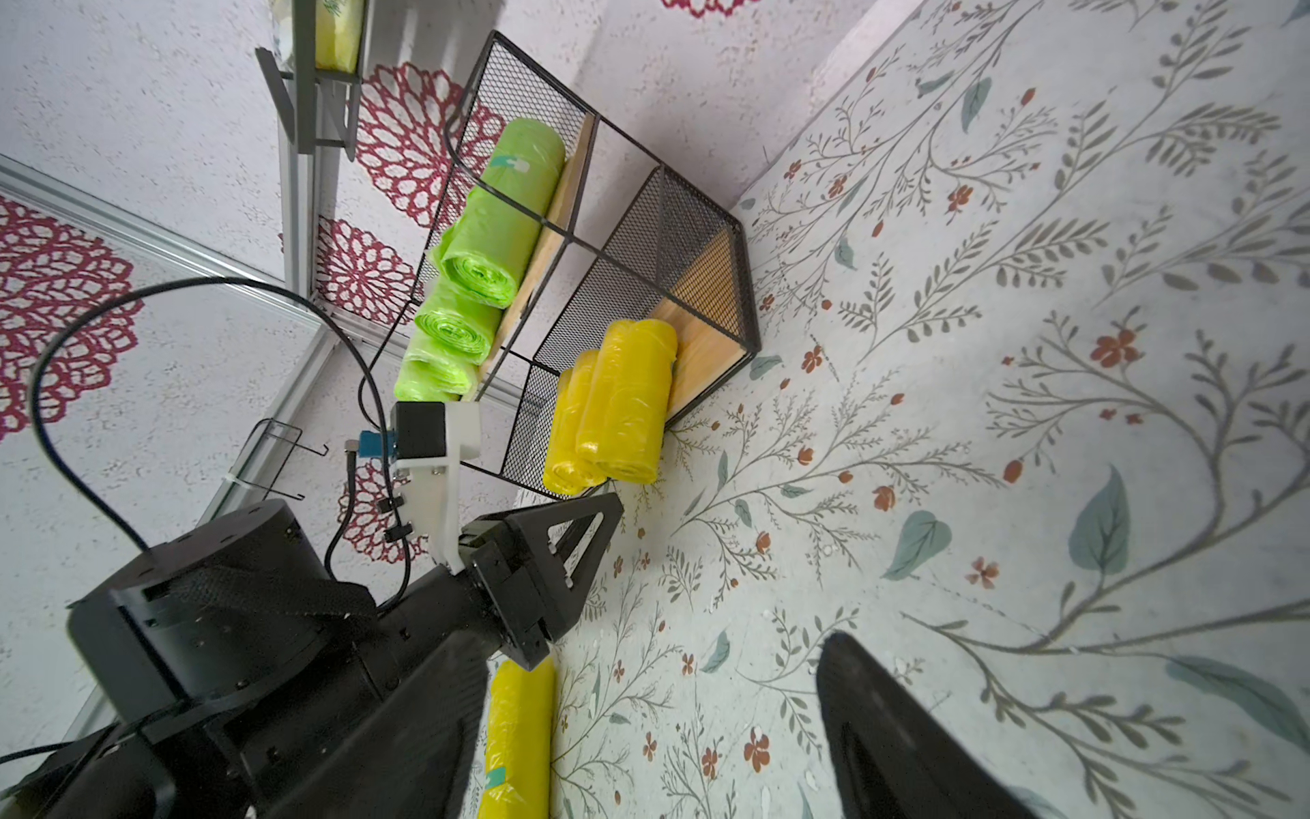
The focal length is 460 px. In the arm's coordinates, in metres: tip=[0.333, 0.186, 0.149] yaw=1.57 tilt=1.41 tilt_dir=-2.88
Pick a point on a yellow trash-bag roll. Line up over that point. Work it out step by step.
Yellow trash-bag roll: at (643, 353)
Going straight down, the gripper lands at: (1014, 752)
Error right in the image ≈ -0.127 m
Error up in the image ≈ 0.277 m
Image right, in the arm's axes = (cos(yaw), sin(yaw)) = (cos(1.57), sin(1.57)) = (0.001, 1.000)
Image up, in the arm's axes = (-sin(yaw), cos(yaw)) = (-1.000, 0.001)
Move = error right × image right + error up × image up = -0.127 × (0.001, 1.000) + 0.277 × (-1.000, 0.001) = (-0.277, -0.127) m
Target = tip + move = (0.333, 0.186) + (-0.277, -0.127) = (0.056, 0.059) m
Distance to move = √((-0.277)² + (-0.127)²) = 0.305 m
Lined up to begin with (within 0.02 m)? 0.305 ≥ 0.02, so no
